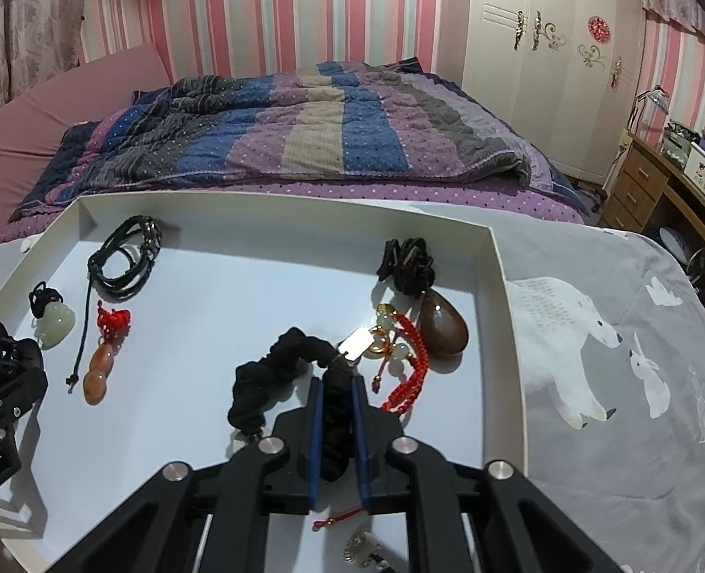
1. How far is the point at column 107, row 351 from me, looking through this camera? (in centimetres) Answer in a sentence.
That's 13.2 cm.
2. How far does the point at column 242, row 159 sit from the tray @ column 501, row 285? (in centimetres) Answer in a sentence.
I'd say 80.4 cm.
3. Range to the point at column 279, row 141? (in centimetres) Answer in a sentence.
I'd say 82.9 cm.
4. i need the depth for the striped quilt @ column 312, row 122
(in centimetres) Answer in a sentence.
It's about 95.0 cm away.
